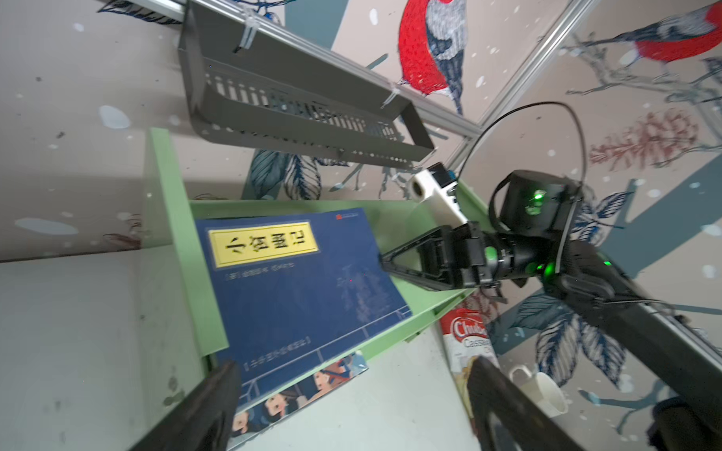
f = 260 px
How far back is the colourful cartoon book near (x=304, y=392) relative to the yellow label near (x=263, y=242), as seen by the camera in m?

Roughly 0.105 m.

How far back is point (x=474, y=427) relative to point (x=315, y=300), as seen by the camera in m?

Roughly 0.392 m.

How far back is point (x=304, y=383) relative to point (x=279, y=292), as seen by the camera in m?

Roughly 0.128 m.

